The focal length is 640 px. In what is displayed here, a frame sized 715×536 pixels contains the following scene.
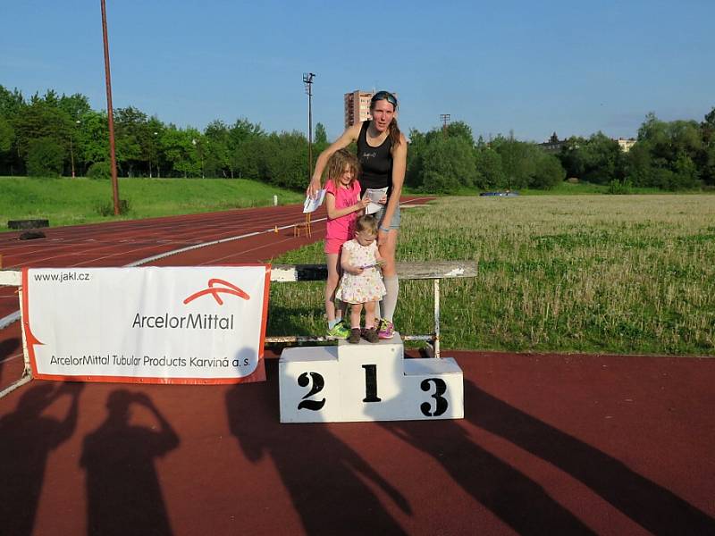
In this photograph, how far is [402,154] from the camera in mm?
5586

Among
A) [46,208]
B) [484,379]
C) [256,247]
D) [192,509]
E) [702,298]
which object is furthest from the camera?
[46,208]

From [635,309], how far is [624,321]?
969mm

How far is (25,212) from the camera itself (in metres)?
46.8

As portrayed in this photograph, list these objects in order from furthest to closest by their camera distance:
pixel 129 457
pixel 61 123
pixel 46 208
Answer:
pixel 61 123 > pixel 46 208 > pixel 129 457

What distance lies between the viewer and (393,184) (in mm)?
5645

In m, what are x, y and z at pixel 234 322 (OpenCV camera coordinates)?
(-1.12, 0.49, 5.83)

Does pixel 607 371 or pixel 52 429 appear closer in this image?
pixel 52 429

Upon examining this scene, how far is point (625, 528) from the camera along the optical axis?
3.22 m

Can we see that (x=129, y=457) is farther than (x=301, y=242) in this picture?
No

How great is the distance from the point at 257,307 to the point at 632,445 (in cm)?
327

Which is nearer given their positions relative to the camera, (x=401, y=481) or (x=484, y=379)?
(x=401, y=481)

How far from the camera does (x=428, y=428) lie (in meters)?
4.71

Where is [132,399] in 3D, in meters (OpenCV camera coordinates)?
(-1.89, 1.11, 5.39)

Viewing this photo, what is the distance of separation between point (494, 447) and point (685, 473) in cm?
114

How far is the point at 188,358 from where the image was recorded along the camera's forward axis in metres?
5.81

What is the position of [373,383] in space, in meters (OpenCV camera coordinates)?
(0.12, 0.89, 4.91)

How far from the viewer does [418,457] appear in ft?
13.6

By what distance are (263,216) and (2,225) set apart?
1351 centimetres

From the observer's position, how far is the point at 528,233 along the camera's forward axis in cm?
2111

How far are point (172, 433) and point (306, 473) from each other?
1220mm

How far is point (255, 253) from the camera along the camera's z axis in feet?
57.6

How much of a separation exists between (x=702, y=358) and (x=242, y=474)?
15.9 ft
